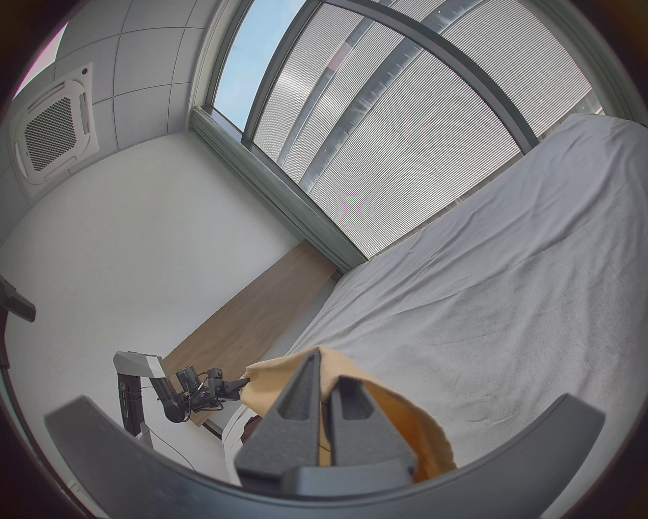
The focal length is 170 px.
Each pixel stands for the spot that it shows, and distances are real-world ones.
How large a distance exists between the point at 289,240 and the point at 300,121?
99.8cm

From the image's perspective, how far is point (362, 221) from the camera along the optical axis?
1.32 meters

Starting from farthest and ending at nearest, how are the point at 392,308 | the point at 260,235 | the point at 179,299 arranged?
the point at 260,235
the point at 179,299
the point at 392,308

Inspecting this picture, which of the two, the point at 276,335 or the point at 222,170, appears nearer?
the point at 276,335

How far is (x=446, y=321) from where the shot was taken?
343 millimetres

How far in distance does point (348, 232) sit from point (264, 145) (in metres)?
1.14

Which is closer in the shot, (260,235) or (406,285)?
(406,285)

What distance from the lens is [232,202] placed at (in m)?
1.42

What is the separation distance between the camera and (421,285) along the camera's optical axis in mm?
547

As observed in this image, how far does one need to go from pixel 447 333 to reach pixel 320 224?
3.894 ft

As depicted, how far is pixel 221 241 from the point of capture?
3.985 feet

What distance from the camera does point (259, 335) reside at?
1.00 m

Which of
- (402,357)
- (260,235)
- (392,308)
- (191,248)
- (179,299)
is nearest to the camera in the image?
(402,357)

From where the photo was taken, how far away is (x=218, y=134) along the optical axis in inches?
51.83

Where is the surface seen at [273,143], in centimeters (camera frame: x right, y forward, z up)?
(-45.2, 136.6, 103.5)

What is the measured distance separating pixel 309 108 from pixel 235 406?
1.99 metres

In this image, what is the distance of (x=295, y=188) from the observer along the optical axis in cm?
146.8

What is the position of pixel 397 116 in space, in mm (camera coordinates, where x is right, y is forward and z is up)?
(440, 819, 854)

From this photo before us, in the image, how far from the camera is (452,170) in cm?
82.0

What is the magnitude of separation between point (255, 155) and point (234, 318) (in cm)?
141.1

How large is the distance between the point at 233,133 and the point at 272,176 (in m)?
0.75

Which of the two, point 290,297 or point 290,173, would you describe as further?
point 290,173

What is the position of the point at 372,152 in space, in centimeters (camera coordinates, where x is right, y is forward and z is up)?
(31.9, 101.9, 69.9)
